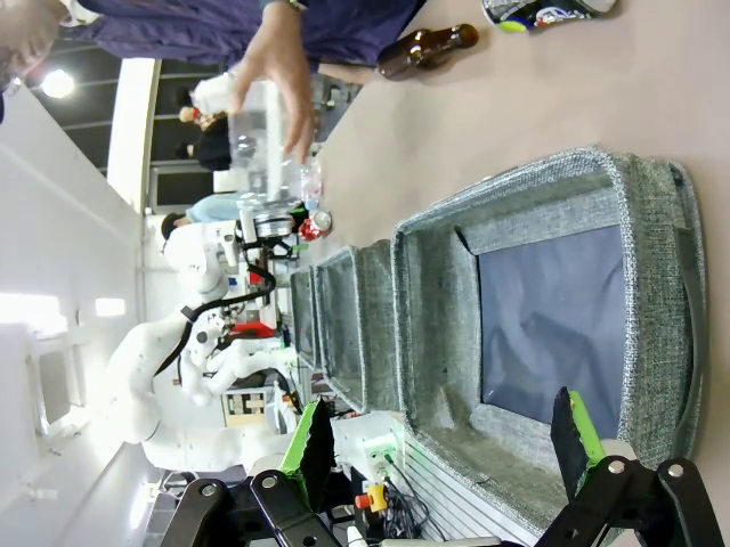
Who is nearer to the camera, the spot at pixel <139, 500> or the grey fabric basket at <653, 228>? grey fabric basket at <653, 228>
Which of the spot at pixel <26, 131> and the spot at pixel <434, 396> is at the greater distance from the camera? spot at pixel <26, 131>
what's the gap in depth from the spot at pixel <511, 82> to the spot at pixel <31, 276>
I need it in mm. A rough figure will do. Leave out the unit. 1999
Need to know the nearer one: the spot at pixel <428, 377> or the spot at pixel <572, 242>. spot at pixel <572, 242>
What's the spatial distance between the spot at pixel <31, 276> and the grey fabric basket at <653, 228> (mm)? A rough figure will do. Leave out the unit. 3294
